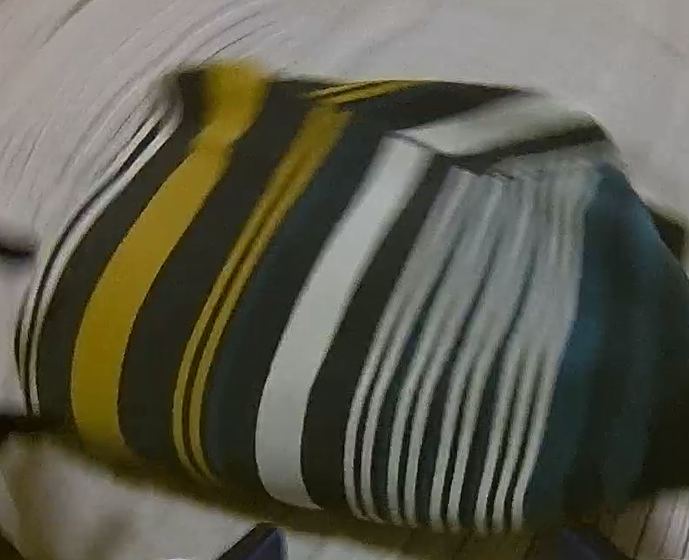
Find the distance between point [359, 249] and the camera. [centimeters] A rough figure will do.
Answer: About 26 cm.
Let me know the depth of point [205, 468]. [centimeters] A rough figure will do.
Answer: Around 24 cm.
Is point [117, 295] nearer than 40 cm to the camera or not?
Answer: Yes
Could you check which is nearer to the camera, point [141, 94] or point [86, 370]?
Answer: Looks like point [86, 370].
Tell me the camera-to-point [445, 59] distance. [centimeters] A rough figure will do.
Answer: Estimated at 43 cm.
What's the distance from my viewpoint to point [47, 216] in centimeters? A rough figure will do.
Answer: It's about 42 cm away.
